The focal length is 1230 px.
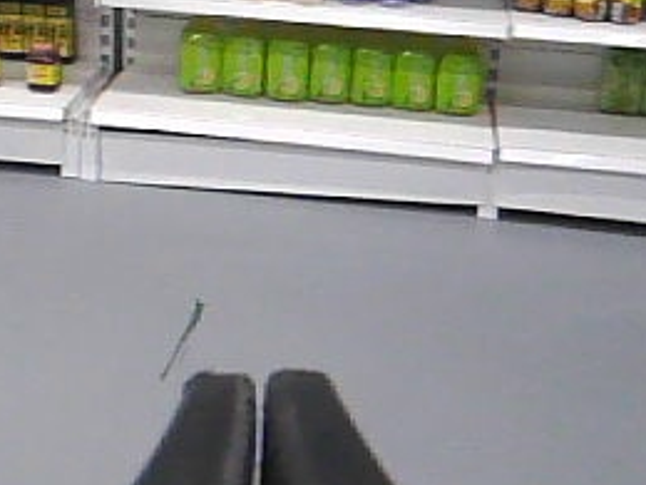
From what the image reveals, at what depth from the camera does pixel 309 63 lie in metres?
2.77

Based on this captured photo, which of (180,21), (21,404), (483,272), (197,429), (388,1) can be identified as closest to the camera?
(197,429)

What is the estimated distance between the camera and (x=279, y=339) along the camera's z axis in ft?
6.91

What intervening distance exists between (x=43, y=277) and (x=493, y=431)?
871mm

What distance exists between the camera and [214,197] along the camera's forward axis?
2666 mm

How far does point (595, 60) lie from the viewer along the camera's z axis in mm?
2900

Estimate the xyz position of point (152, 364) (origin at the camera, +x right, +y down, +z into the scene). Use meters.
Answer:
(-0.277, 0.197, 1.994)

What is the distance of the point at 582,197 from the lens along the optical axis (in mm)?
2631

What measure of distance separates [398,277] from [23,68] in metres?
1.08

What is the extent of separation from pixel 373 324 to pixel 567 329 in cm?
34.8

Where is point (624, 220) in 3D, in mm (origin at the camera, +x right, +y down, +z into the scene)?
(634, -49, 2637)

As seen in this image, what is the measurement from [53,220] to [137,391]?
678 mm

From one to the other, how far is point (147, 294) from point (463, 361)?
575 mm

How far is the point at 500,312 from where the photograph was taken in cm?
226.7

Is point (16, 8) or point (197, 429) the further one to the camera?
point (16, 8)

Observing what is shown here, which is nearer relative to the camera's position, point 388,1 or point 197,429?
point 197,429

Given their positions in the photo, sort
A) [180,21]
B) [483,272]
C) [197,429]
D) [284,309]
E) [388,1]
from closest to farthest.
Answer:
[197,429] → [284,309] → [483,272] → [388,1] → [180,21]

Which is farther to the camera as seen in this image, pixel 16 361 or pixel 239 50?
pixel 239 50

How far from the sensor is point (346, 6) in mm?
2617

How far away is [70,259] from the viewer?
231.9cm

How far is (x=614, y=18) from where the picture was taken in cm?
260.4

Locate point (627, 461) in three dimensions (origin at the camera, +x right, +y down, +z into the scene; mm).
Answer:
(441, 317, 1853)

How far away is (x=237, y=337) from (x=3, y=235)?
592mm
